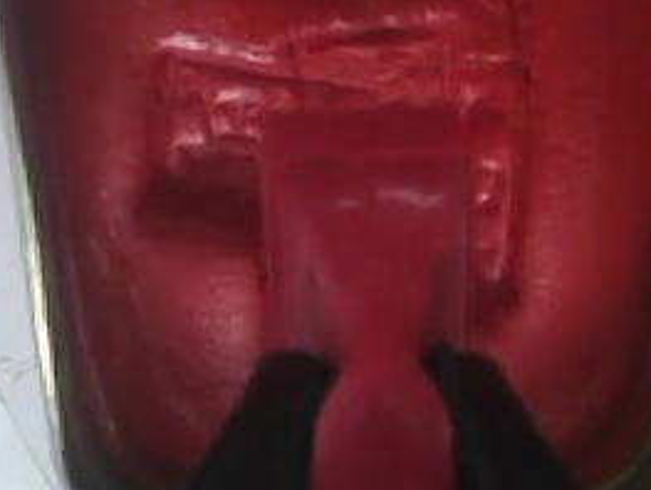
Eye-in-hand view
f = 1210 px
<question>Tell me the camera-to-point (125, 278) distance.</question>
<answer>Looks like 16.1 cm.</answer>
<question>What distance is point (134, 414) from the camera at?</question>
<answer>Somewhere near 16.7 cm.</answer>
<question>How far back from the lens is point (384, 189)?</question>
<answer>About 10.8 cm from the camera.</answer>
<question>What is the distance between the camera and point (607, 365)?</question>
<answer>It's about 16.8 cm away.</answer>
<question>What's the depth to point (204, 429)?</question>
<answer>I'd say 17.0 cm.</answer>
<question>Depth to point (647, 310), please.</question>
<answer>Its depth is about 16.5 cm.</answer>
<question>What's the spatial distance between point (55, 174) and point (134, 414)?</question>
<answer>Around 3.4 cm, point to point.</answer>
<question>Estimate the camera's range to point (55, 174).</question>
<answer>Approximately 15.5 cm.</answer>
